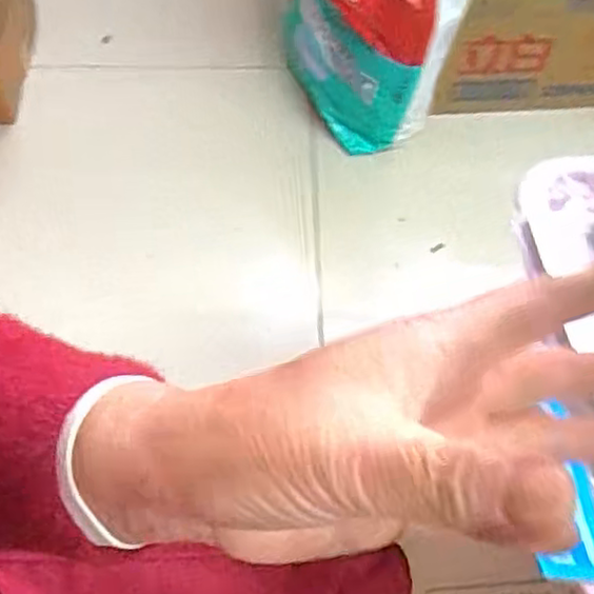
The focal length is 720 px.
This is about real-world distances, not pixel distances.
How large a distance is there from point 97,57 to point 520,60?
30.11 inches

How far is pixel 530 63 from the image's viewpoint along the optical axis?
4.156 feet

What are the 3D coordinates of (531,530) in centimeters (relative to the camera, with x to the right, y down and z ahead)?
(4.8, 4.7, 14.2)

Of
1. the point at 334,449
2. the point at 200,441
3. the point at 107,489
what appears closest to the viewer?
the point at 334,449

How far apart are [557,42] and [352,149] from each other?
0.392 meters

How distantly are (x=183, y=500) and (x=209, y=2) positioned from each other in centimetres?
139.9

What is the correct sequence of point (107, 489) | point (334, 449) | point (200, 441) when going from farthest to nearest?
point (107, 489)
point (200, 441)
point (334, 449)

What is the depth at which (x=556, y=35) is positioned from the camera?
1222 mm

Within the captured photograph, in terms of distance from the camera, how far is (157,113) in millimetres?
1406

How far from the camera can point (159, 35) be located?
138.0 cm

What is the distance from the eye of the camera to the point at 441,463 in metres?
0.156

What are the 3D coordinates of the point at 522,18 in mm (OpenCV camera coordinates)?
(379, -463, 1204)

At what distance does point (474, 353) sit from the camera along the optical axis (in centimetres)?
19.3

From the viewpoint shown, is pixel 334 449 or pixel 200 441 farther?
pixel 200 441

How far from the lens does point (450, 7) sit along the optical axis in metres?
1.087

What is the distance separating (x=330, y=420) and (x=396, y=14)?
1.012 metres

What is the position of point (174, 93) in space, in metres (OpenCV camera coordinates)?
(-0.230, -0.385, 1.390)

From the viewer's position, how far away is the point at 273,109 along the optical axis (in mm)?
1373

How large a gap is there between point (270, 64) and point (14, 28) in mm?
447

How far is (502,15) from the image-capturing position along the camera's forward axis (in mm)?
1199

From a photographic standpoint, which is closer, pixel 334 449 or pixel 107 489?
pixel 334 449
